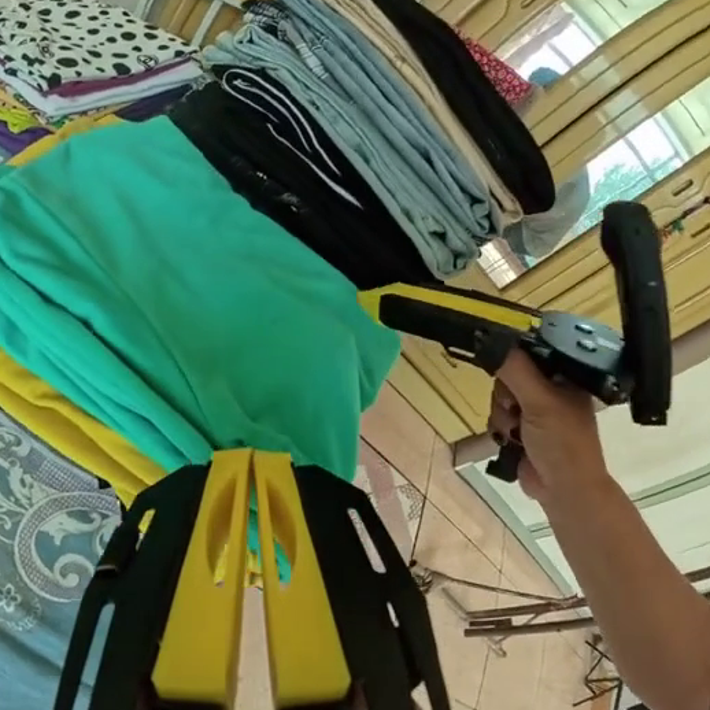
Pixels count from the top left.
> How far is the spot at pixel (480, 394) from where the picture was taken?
5.3 ft
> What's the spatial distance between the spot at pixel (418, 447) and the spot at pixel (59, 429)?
5.1 ft
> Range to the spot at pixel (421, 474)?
5.0 ft
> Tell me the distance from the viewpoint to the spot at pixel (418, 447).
5.3 ft
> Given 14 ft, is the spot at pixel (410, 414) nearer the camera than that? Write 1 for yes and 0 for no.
1
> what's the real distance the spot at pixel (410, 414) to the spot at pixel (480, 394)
1.0 ft
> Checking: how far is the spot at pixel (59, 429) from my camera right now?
0.6 ft
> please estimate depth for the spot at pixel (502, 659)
4.5 ft
